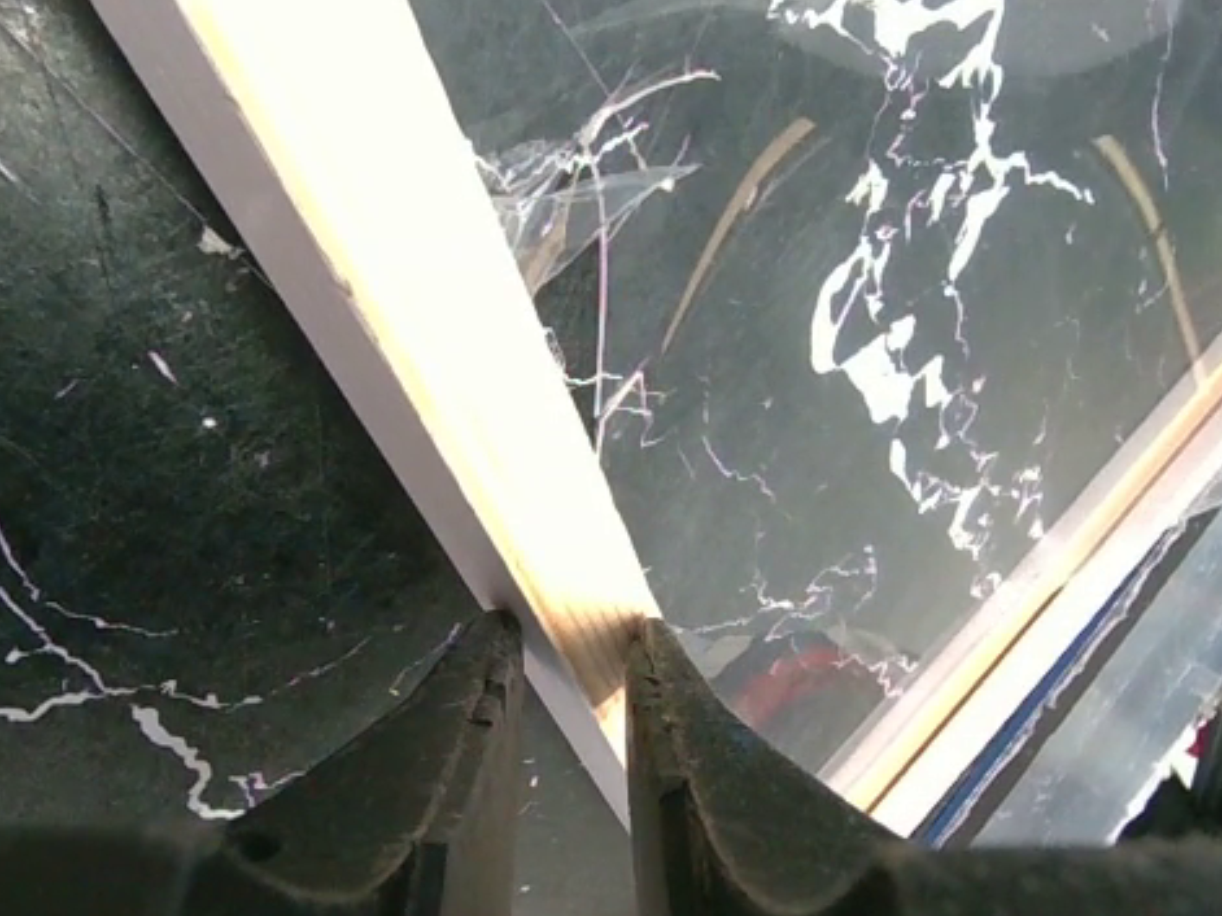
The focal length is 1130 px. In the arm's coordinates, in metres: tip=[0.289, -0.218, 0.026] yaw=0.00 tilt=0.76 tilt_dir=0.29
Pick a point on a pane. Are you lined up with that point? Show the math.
Pane: pixel (948, 110)
Spot straight below the gripper: (559, 625)
Error right in the image ≈ 0.089 m
Error up in the image ≈ 0.046 m
Image right, in the arm's axes = (cos(yaw), sin(yaw)) = (cos(0.00), sin(0.00)) = (1.000, 0.000)
Image up, in the arm's axes = (-sin(yaw), cos(yaw)) = (0.000, 1.000)
Move = error right * image right + error up * image up = 0.089 * (1.000, 0.000) + 0.046 * (0.000, 1.000) = (0.089, 0.046) m
Target = tip + move = (0.289, -0.218) + (0.089, 0.046) = (0.378, -0.172) m
Length of the move = sqrt(0.089^2 + 0.046^2) = 0.100 m
Lined up (within 0.02 m)? 0.100 >= 0.02, so no
